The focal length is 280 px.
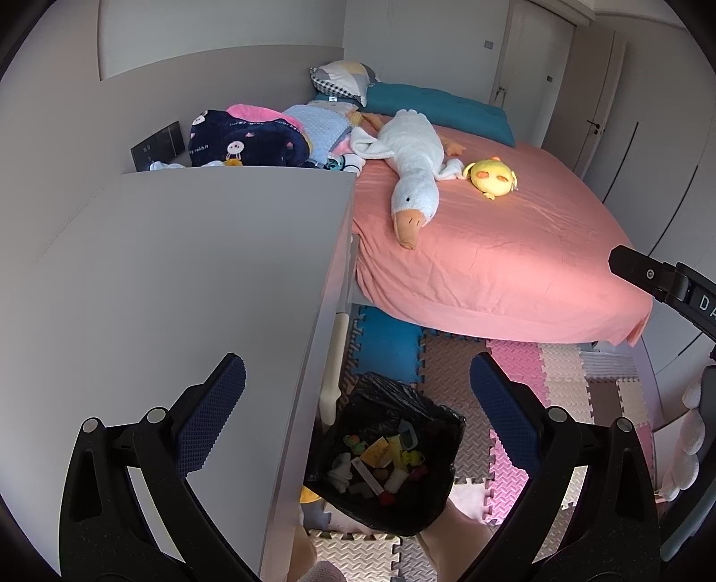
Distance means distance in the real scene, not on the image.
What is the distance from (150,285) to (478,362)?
26.9 cm

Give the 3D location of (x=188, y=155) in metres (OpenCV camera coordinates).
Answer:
(-0.454, -0.346, 0.568)

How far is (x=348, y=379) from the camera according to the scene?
3.040 ft

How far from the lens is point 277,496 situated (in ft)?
0.396

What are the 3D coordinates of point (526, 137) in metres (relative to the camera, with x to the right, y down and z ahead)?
(2.600, -2.326, 3.265)

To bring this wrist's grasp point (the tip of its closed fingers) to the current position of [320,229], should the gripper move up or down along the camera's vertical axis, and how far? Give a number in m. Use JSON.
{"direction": "up", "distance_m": 0.092}

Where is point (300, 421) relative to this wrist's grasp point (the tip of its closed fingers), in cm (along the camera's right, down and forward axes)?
(-4.4, 6.6, 5.6)

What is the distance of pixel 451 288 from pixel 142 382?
85.5 cm

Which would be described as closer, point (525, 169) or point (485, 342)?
point (485, 342)

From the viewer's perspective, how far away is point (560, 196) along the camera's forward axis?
3.640 feet

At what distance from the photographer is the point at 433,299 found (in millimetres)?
909

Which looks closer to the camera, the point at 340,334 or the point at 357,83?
the point at 340,334

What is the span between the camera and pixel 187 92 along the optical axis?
47.5 centimetres

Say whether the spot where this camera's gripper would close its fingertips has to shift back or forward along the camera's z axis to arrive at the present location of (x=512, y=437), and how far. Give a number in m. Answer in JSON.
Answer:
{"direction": "back", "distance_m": 0.061}

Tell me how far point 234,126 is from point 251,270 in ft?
1.613

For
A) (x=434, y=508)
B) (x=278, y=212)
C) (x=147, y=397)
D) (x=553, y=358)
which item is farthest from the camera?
(x=553, y=358)

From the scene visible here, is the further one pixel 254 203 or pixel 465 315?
pixel 465 315

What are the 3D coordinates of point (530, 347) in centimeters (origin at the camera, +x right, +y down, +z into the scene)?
(76.5, 27.3, 104.7)

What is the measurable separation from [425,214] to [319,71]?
136.4 cm

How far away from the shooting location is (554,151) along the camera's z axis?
90.50 inches

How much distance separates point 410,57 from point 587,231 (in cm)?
231.5

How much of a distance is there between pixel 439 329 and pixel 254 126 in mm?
915

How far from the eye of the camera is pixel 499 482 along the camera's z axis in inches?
26.71

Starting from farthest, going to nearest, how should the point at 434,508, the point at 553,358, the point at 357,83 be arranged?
the point at 357,83 > the point at 553,358 > the point at 434,508

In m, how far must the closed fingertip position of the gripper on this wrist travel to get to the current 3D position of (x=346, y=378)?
0.850

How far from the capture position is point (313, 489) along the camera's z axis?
497mm

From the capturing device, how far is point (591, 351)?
41.11 inches
